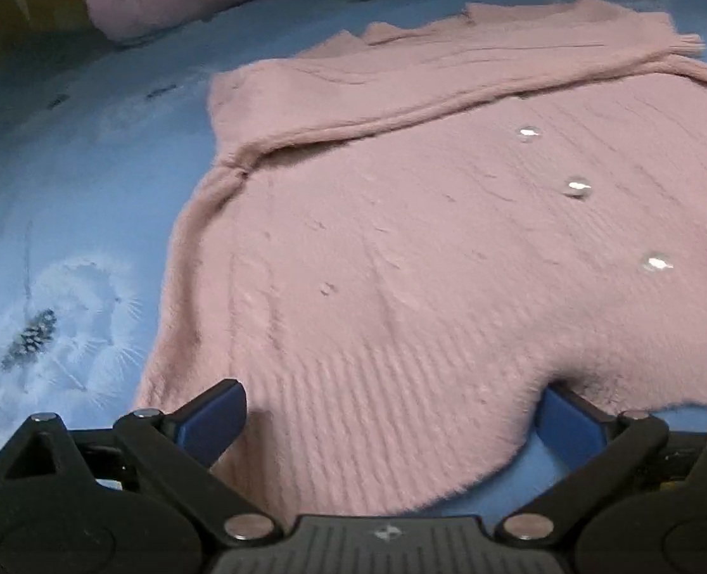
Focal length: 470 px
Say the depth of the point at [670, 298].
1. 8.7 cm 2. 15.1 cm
2.
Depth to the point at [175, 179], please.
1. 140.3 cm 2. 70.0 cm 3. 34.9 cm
3.
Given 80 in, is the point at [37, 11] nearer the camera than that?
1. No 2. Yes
2.
